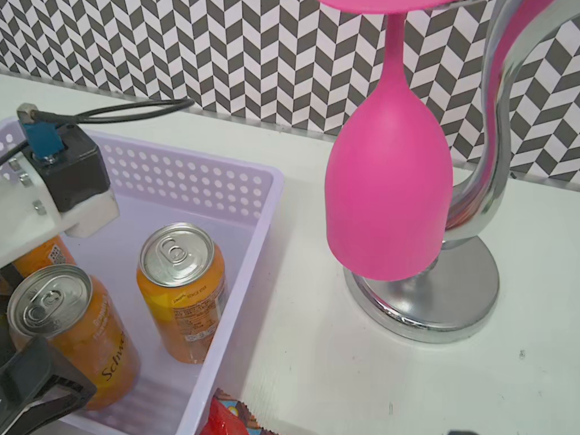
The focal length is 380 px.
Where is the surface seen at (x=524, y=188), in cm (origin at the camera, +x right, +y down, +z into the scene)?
(27.6, -3.2, 51.6)

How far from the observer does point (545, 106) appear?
470 millimetres

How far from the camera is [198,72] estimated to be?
1.752 ft

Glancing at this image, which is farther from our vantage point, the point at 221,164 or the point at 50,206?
the point at 221,164

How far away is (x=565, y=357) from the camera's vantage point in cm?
37.6

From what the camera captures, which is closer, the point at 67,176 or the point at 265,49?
the point at 67,176

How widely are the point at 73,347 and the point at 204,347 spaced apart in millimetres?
108

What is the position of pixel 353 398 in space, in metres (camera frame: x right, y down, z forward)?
(0.050, 0.141, 0.328)

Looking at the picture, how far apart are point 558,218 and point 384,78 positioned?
381mm

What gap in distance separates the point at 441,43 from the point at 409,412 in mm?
354

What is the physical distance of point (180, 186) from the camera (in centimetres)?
40.1

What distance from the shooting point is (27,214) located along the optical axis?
17.4 cm

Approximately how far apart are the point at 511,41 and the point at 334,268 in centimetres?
23.5

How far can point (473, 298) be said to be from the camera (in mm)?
382

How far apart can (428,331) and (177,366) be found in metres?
0.221

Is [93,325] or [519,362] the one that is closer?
[93,325]

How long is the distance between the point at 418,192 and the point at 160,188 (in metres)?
0.279

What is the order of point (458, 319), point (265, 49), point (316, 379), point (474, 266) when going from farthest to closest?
point (265, 49) → point (474, 266) → point (458, 319) → point (316, 379)

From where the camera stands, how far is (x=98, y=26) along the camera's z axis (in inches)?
20.36

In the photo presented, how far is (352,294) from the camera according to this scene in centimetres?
39.0

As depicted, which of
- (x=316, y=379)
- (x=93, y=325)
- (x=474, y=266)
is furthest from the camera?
(x=474, y=266)

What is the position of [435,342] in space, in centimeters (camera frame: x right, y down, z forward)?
(12.6, 10.5, 36.5)

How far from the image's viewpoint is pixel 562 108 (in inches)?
18.41
